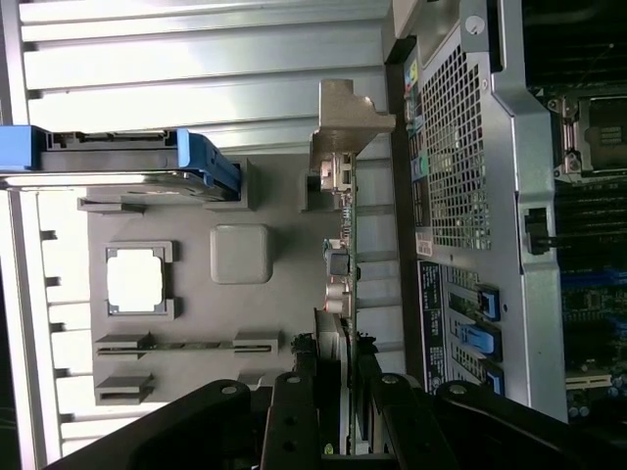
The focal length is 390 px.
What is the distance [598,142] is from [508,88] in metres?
0.194

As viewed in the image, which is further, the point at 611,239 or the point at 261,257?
the point at 611,239

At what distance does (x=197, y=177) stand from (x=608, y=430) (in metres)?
0.363

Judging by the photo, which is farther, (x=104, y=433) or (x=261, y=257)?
(x=104, y=433)

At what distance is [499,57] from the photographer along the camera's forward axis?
0.178 metres

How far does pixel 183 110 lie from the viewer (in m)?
0.328

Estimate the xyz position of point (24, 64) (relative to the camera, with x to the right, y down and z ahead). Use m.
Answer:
(-0.248, -0.151, 0.328)

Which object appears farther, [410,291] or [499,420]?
[410,291]

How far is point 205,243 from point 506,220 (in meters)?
0.234

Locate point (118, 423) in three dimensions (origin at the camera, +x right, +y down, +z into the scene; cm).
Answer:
(-17.1, 16.2, 33.6)

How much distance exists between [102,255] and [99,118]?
118 millimetres

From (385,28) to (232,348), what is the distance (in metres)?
0.284

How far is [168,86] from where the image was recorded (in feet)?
1.076

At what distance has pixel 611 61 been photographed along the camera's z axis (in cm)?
30.7

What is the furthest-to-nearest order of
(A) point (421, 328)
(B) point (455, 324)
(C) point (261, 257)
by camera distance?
(A) point (421, 328) > (B) point (455, 324) > (C) point (261, 257)

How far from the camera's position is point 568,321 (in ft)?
1.038

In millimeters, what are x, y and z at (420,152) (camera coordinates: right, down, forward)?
(80, -65, 286)

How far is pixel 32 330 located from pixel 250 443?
327 millimetres

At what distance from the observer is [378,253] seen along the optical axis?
1.088ft

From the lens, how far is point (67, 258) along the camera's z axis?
0.329 metres

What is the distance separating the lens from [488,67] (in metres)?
0.177

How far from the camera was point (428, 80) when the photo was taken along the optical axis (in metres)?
0.259

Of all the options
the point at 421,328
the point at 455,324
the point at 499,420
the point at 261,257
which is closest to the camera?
the point at 499,420
